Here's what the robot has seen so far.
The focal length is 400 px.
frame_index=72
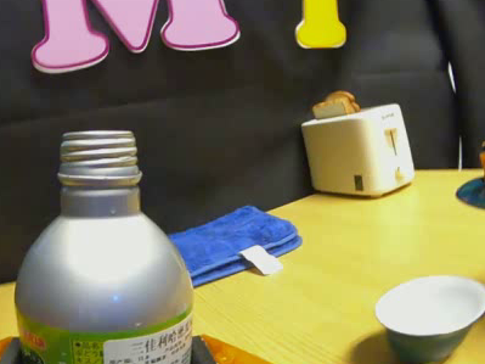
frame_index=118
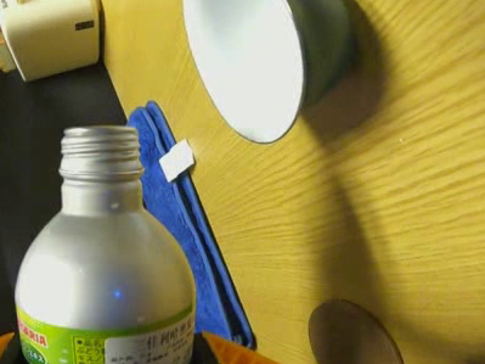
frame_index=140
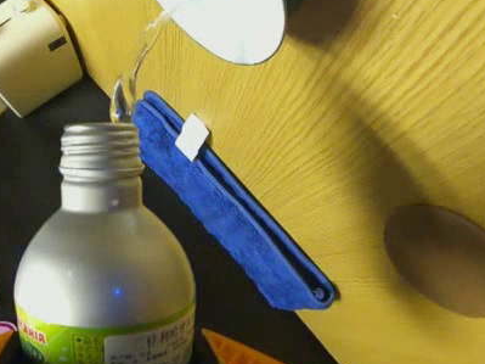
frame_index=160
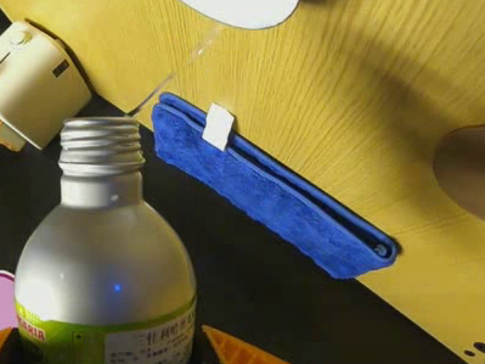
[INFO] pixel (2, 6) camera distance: 20.8 in
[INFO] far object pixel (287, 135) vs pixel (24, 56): Pixel (24, 56)
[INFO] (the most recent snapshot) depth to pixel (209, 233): 22.4 in
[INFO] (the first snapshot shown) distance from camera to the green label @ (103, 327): 3.9 in
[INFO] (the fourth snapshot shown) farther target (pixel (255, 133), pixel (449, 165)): Pixel (255, 133)
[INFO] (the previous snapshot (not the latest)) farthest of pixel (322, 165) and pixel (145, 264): Pixel (322, 165)
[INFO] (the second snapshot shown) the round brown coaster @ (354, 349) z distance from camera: 8.8 in
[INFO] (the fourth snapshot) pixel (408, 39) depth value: 6.9 in
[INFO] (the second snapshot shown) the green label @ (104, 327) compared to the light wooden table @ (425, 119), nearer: The green label
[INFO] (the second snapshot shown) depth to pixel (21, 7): 19.0 in
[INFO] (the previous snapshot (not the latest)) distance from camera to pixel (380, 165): 8.7 in
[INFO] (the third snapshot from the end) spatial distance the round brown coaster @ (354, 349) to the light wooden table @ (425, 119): 6.5 in
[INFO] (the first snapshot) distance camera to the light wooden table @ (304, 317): 13.4 in
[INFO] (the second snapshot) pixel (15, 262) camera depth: 18.9 in
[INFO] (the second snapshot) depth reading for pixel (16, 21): 18.9 in
